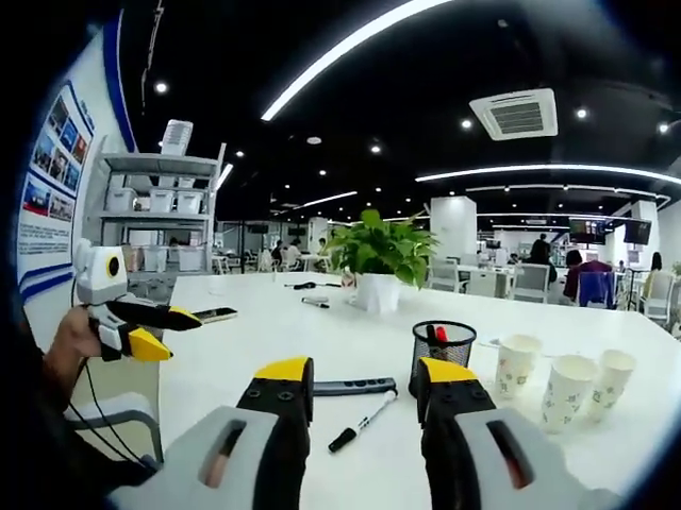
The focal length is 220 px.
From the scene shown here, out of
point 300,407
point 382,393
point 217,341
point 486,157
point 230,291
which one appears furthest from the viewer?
point 486,157

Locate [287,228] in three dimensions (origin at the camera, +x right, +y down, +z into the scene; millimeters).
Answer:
(-1705, -755, 5283)

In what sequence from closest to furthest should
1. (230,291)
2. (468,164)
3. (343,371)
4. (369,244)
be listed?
(343,371) < (369,244) < (230,291) < (468,164)

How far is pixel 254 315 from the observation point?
0.603 m

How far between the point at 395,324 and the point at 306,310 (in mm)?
289

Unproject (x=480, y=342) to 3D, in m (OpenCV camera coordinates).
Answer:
(0.284, 0.192, 0.436)

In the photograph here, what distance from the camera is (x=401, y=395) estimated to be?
0.269 metres

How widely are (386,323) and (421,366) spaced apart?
52.1 centimetres

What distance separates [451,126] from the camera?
257.1 centimetres

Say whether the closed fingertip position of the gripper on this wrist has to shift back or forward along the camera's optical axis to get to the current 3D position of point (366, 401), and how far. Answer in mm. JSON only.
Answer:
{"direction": "forward", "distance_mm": 130}

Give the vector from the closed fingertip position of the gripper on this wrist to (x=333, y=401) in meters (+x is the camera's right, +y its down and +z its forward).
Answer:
(-0.043, 0.133, 0.127)

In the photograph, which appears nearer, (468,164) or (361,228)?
(361,228)

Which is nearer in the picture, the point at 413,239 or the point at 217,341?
the point at 217,341

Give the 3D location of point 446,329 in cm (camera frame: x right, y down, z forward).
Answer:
(13.3, 10.5, 30.5)

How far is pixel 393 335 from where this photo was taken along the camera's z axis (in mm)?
514

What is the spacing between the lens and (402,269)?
2.211 ft

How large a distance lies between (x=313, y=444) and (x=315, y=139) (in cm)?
358.3

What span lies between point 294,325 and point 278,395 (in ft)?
1.706

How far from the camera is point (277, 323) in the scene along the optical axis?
1.816 feet

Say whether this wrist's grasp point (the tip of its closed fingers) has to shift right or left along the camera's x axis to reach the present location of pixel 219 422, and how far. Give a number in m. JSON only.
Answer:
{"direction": "left", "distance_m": 0.053}

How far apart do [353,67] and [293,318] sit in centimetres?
239.2

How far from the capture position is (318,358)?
0.381 metres

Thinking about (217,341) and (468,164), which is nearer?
(217,341)

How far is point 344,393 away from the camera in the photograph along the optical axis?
26.7cm

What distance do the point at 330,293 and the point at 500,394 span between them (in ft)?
2.768

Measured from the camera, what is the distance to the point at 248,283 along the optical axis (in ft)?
3.756

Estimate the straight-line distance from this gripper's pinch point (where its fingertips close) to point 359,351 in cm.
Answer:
32.4
